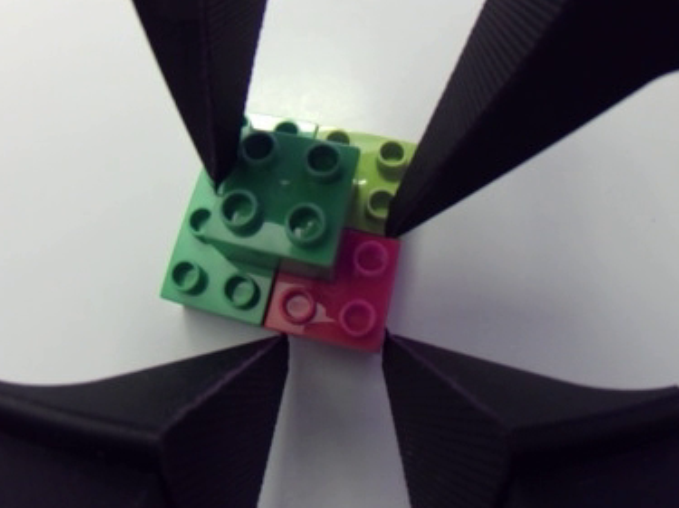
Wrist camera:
Query: Which of the surface at column 89, row 143 and the dark green top brick near column 288, row 196 is the camera farther from?
Result: surface at column 89, row 143
Query: i need the depth for the red brick near column 335, row 293
In metres, please. Number only.
Result: 0.109
Query: Tell me the distance from the camera to the surface at column 529, row 288. In metres, please. Number only.
Result: 0.127
Query: Which is closer: the surface at column 585, row 216, the surface at column 245, row 259?
Result: surface at column 245, row 259
Query: ok so the surface at column 241, row 402 and the surface at column 46, row 349, which one is further away from the camera in this shot
Result: surface at column 46, row 349
Query: Estimate the distance from the camera to the surface at column 75, row 226. In metres, please. Number only.
Result: 0.133
Query: How far off is the surface at column 585, row 216 from the red brick near column 335, row 293, in metres? Number only.
Result: 0.099
